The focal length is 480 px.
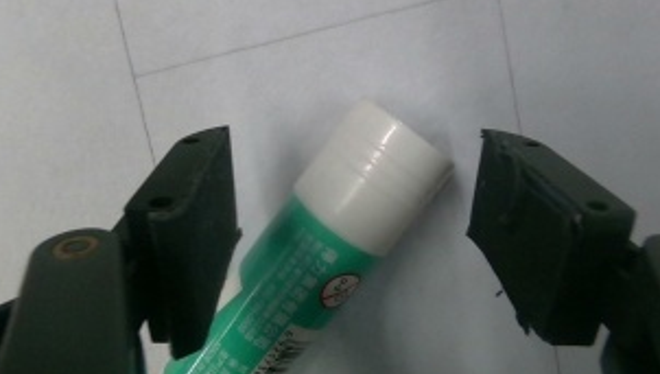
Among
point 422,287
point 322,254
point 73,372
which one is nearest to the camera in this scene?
point 73,372

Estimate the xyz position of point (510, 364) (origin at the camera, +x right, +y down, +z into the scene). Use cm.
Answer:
(4.6, 4.5, 11.9)

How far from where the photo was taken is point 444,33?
114 millimetres

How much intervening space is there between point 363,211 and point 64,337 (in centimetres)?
6.0

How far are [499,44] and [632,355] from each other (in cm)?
7.2

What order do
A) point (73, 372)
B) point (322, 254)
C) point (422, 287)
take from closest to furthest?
point (73, 372) → point (322, 254) → point (422, 287)

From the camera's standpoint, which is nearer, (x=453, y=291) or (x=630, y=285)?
(x=630, y=285)

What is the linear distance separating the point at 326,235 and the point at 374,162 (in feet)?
0.059

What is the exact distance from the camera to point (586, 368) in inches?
4.57

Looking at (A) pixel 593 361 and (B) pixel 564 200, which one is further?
(A) pixel 593 361

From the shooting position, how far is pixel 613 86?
10.9cm

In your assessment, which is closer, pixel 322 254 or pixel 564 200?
pixel 564 200

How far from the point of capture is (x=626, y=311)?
0.236 feet

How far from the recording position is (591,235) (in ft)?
0.236

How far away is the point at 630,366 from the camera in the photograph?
0.071 meters

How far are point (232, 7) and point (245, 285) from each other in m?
0.069

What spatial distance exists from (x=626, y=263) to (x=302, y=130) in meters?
0.076

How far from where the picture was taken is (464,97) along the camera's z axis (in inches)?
4.51

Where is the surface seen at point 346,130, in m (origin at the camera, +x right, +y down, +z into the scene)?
(0.003, -0.012, 0.101)

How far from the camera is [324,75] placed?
119 mm

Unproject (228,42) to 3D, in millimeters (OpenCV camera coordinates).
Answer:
(-26, -36, 121)

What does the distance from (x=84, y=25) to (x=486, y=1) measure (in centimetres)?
10.2

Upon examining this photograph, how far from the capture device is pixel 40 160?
0.132 metres
